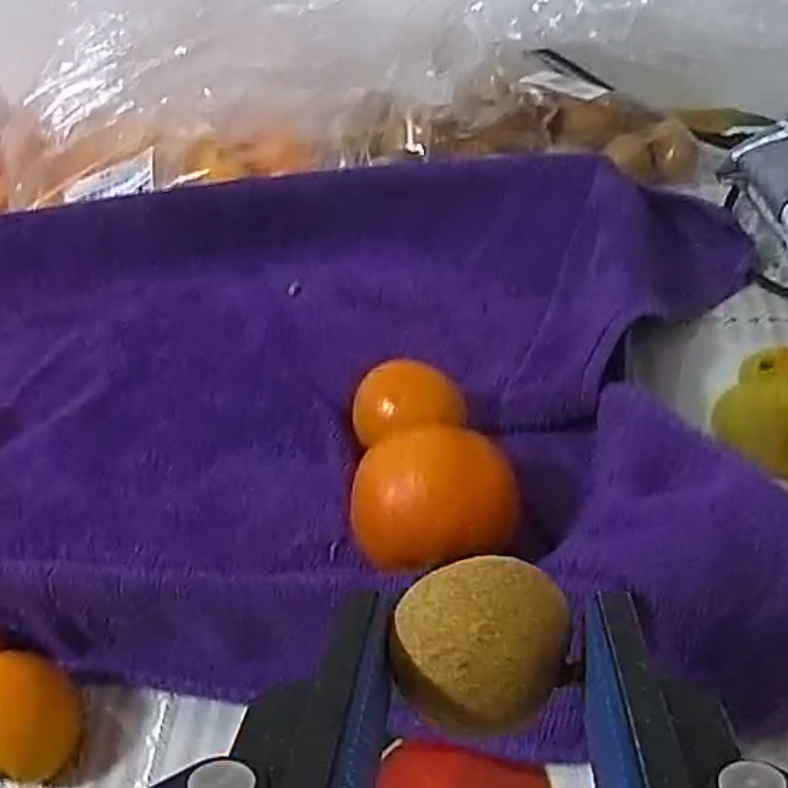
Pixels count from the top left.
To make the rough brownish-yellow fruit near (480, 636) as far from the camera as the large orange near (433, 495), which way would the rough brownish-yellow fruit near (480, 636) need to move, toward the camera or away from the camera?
away from the camera
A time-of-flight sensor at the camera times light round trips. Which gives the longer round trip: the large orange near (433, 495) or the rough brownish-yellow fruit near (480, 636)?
the large orange
